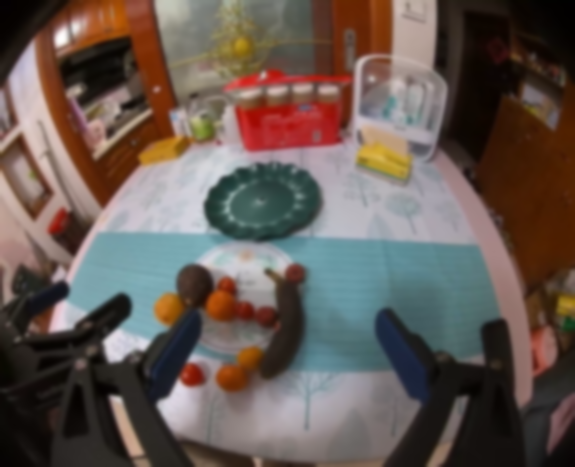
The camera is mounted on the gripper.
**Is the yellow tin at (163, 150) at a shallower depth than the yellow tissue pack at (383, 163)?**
nope

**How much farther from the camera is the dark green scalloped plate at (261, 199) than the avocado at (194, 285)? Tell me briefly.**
0.169 m behind.

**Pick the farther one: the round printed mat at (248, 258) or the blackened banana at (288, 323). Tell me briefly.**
The round printed mat lies farther out.

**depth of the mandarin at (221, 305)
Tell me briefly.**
Maybe 0.291 m.

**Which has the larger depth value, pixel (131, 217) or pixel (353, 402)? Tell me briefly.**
The more distant is pixel (131, 217).

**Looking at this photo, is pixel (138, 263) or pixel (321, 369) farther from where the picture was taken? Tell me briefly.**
Pixel (138, 263), I'd say.

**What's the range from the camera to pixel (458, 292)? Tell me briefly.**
Roughly 0.299 m.

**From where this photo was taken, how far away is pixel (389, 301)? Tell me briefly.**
The depth is 0.310 m.

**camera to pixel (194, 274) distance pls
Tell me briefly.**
Looks like 0.301 m.

